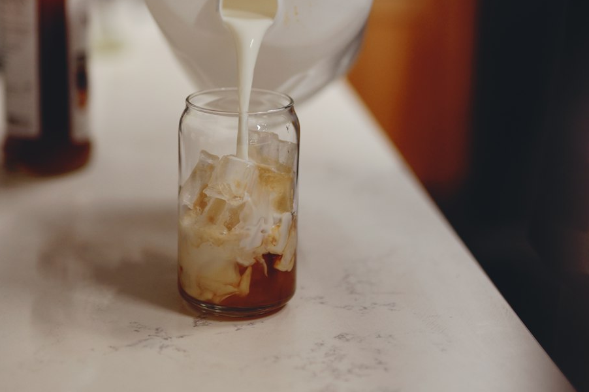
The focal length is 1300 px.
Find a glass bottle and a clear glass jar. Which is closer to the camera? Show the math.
Glass bottle: at (44, 5), depth ≈ 92.9 cm
Clear glass jar: at (237, 203), depth ≈ 73.5 cm
Depths: 73.5 < 92.9
Closer: clear glass jar
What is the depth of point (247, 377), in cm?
68.7
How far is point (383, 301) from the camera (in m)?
0.77
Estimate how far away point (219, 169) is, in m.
0.75
